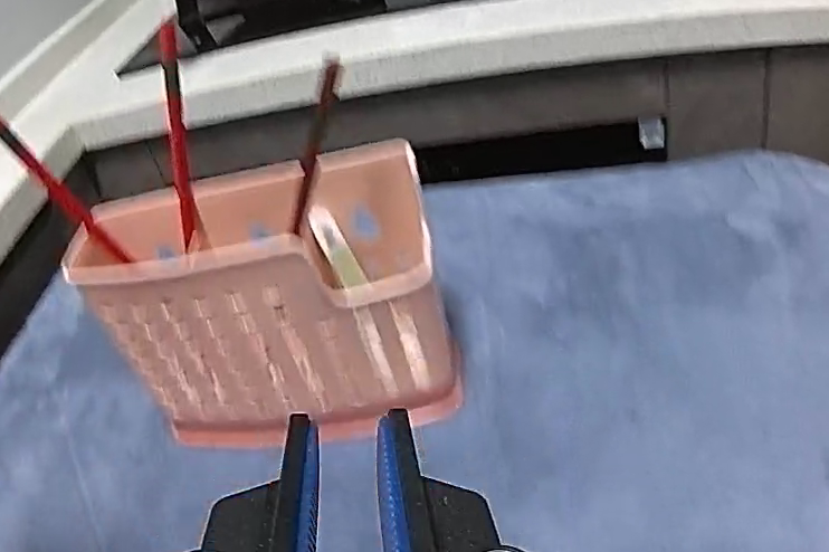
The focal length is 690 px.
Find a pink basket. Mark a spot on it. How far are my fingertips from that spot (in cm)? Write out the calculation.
Where the fingertips would meet: pixel (349, 457), depth ≈ 12.9 cm
Pink basket: pixel (243, 334), depth ≈ 35.2 cm
Forward = object depth − fingertip depth = 35.2 − 12.9 = 22.3 cm
Right of the fingertips ≈ -5.3 cm
Down from the fingertips ≈ -0.2 cm
Distance = √(forward² + right² + down²) = √(22.3² + (-5.3)² + (-0.2)²) = 22.9 cm
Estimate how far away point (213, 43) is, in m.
0.830
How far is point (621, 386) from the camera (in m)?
0.371
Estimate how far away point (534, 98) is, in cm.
69.0
